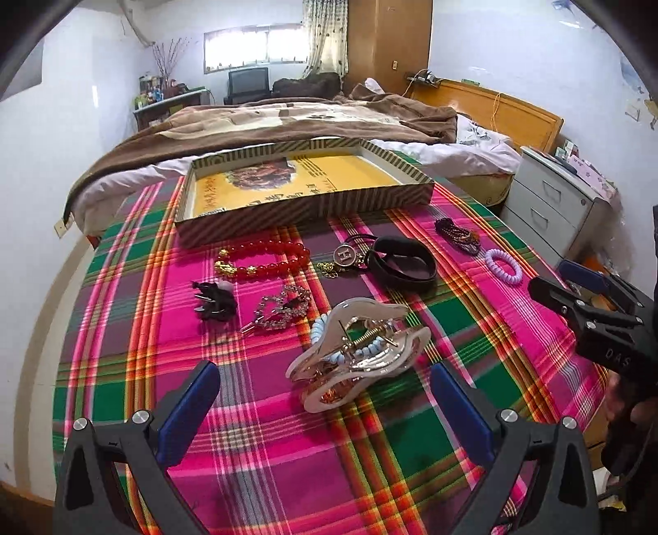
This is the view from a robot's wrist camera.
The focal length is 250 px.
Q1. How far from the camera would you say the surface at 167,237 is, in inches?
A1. I'd say 10.1 in.

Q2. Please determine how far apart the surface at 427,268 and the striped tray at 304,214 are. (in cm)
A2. Best guess: 14.0 cm.

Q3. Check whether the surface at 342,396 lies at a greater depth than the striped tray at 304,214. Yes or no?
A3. no

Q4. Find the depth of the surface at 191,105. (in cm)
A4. The depth is 173.7 cm.

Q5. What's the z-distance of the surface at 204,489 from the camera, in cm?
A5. I'd estimate 9.7 cm.

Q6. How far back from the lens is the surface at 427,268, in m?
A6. I'd say 0.232 m.

